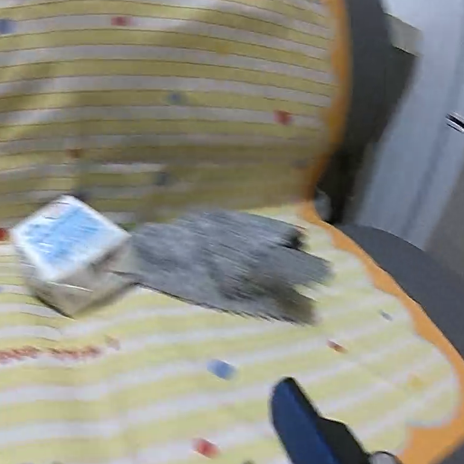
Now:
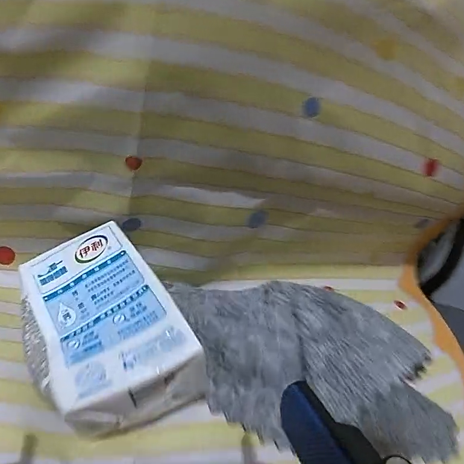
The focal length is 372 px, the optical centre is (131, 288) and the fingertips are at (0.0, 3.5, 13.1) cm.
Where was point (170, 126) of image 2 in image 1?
[93, 127]
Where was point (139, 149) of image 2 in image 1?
[77, 144]
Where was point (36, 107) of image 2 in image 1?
[13, 128]
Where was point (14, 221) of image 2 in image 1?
[3, 206]
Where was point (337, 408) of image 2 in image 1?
[233, 269]
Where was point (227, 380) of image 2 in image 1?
[157, 270]
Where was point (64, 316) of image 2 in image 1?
[48, 249]
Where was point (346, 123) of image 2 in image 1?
[203, 102]
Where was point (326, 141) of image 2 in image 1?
[192, 116]
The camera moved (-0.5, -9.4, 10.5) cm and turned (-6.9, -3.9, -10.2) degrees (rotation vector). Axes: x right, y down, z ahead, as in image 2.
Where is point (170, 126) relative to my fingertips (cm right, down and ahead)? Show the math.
Same point in image 1: (93, 127)
Lens distortion: too large to triangulate
Depth by eye ~ 17.7 cm
Right of the camera ~ 2.0 cm
Down from the camera ~ -8.3 cm
From the fingertips = (right, down, depth) - fingertips = (2.0, -8.3, 17.7) - (0.0, 3.5, 13.1) = (2.0, -11.8, 4.6) cm
Would closing now pinch that exact spot? no
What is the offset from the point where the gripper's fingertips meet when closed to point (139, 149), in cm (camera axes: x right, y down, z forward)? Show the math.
Same point in image 1: (77, 144)
Lens distortion: too large to triangulate
Depth by eye ~ 18.7 cm
Right of the camera ~ 0.4 cm
Down from the camera ~ -7.4 cm
From the fingertips = (right, down, depth) - fingertips = (0.4, -7.4, 18.7) - (0.0, 3.5, 13.1) = (0.4, -10.9, 5.6) cm
Would closing now pinch that exact spot? no
